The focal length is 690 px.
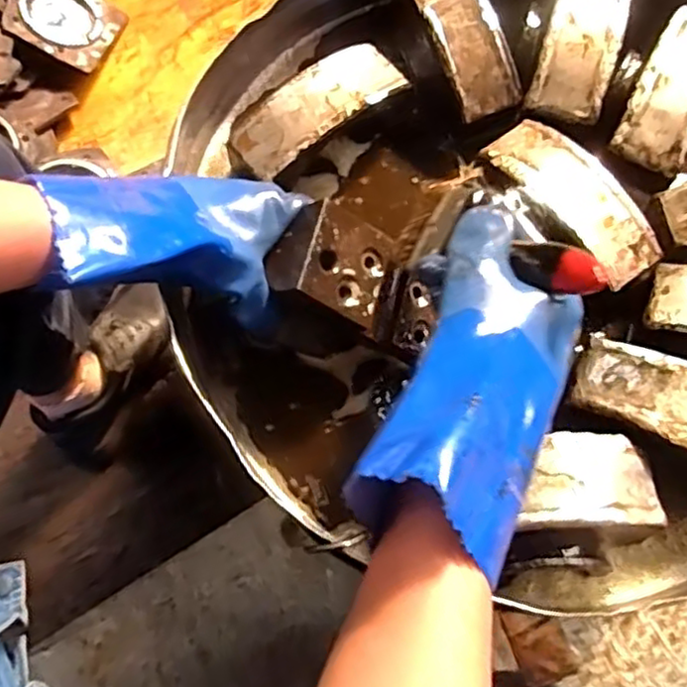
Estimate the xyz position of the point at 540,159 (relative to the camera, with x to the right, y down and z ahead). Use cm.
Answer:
(16.2, -15.2, 55.4)

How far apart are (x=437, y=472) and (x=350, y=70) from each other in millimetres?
402

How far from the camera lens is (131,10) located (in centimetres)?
109.8

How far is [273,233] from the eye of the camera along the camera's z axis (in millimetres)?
492

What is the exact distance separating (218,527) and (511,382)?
22.36 inches

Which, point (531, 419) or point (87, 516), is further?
point (87, 516)

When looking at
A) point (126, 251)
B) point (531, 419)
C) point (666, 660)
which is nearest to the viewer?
point (531, 419)

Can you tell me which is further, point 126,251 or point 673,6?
point 673,6

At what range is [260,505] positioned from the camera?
0.817 meters

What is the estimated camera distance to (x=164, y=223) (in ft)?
1.423

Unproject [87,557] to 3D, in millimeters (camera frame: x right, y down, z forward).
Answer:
(-298, 248, 823)

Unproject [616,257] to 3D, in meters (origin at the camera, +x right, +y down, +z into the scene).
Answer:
(0.213, -0.068, 0.529)

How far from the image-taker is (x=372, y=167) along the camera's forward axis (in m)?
0.608

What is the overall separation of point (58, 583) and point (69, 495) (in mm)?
100

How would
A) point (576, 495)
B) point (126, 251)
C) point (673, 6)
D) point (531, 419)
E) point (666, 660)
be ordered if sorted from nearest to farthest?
1. point (531, 419)
2. point (126, 251)
3. point (576, 495)
4. point (673, 6)
5. point (666, 660)

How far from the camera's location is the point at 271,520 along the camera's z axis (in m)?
0.814

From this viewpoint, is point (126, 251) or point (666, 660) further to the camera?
point (666, 660)

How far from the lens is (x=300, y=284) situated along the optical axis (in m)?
0.468

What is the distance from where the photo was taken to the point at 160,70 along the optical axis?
3.493 feet

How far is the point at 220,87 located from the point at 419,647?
494 mm

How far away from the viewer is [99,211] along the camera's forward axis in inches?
15.90

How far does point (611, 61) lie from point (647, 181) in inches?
4.25

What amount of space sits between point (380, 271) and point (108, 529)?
52.2 centimetres
